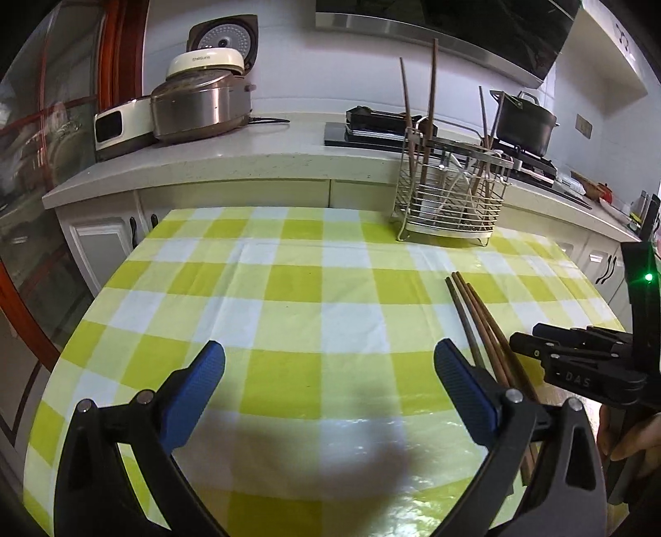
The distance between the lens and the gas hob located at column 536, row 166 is 0.516 m.
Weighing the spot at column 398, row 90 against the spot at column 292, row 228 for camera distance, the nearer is the spot at column 292, row 228.
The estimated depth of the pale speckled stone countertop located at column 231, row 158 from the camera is 0.339 m.
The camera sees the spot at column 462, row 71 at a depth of 0.648 m.
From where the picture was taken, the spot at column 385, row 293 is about 0.258 m away.
